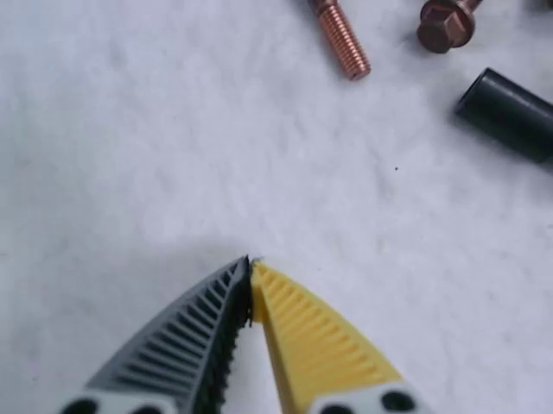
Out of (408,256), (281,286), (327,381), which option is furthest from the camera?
(408,256)

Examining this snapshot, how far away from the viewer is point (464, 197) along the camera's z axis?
0.459ft

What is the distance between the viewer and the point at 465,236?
138 mm

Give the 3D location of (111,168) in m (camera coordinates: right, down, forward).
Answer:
(-0.065, -0.015, 0.154)

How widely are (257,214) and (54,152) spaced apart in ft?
0.28

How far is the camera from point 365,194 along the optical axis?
14.4 cm

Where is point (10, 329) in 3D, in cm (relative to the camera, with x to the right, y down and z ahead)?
(-10.2, 4.7, 14.9)

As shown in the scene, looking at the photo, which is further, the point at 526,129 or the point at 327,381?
the point at 526,129

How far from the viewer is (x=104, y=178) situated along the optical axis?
0.15 m

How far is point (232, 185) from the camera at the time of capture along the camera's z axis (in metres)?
0.15

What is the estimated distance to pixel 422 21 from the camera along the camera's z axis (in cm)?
14.0

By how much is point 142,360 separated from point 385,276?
0.09 meters

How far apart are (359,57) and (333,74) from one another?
11mm

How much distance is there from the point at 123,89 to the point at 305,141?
7.7cm

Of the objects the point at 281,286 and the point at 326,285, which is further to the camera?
the point at 326,285

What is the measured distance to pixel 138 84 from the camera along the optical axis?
157 millimetres

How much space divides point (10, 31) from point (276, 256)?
14.9cm

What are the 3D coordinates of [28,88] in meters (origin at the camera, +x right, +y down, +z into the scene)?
(-0.103, -0.049, 0.162)

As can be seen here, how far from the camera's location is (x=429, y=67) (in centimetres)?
14.7

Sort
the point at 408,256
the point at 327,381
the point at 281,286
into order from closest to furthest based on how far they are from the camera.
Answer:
the point at 327,381 → the point at 281,286 → the point at 408,256

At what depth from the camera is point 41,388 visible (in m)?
0.14

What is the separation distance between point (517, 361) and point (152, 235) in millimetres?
136
